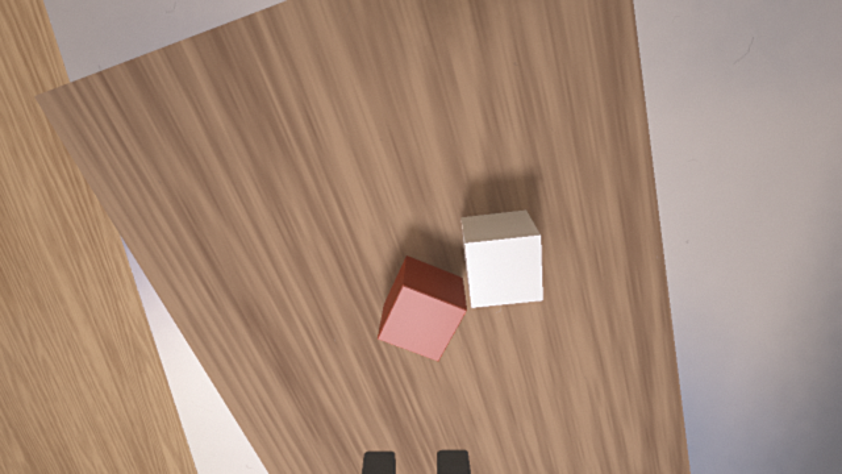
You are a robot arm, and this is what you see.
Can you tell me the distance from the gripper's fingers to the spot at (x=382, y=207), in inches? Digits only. 7.5
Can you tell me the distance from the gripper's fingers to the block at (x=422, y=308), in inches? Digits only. 5.9
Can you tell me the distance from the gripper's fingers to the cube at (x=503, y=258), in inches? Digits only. 6.0
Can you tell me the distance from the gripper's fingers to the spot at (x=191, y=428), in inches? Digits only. 12.9
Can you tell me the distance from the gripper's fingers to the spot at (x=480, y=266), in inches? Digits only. 5.9
